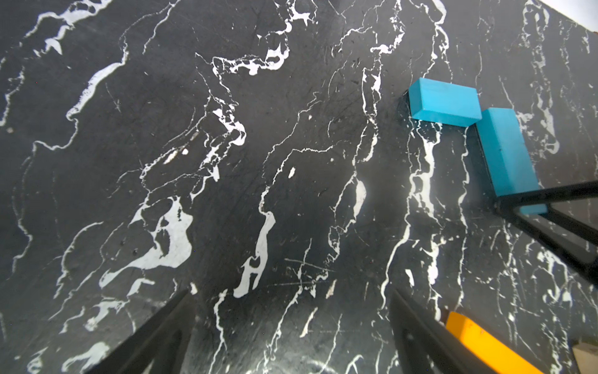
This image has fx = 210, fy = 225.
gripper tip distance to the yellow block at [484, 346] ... 13.8 cm
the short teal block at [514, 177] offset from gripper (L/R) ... 17.9 cm right
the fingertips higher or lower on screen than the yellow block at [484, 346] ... higher
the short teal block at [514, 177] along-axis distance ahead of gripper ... 9.0 cm
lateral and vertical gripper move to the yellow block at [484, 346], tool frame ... 12.3 cm right, then 6.1 cm down
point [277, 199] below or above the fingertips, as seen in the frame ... above
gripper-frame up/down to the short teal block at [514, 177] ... 1.5 cm up
